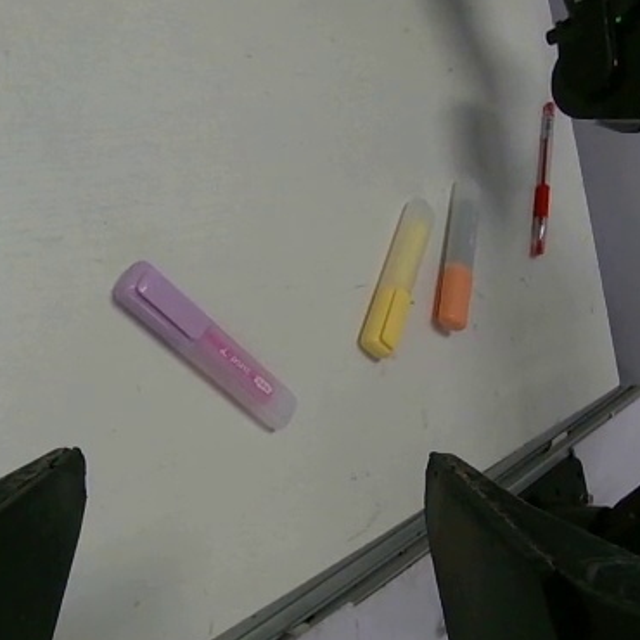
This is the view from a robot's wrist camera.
1. If the purple highlighter seen at (144, 293) were moved to exactly where the orange highlighter seen at (455, 281) is, would it look bigger in the photo?
No.
2. Suppose one were moved onto the camera's line of sight to the other, both keeping their distances. Which of the orange highlighter seen at (455, 281) or the purple highlighter seen at (144, 293) would do the blocking?
The purple highlighter.
3. If a robot misplaced the orange highlighter seen at (455, 281) onto the purple highlighter seen at (144, 293)'s location, which direction in the image fixes it, left or right?
Right.
4. If the purple highlighter seen at (144, 293) were slid sideways to the nearer side edge of the photo, which edge would it reach, right or left?
Left.
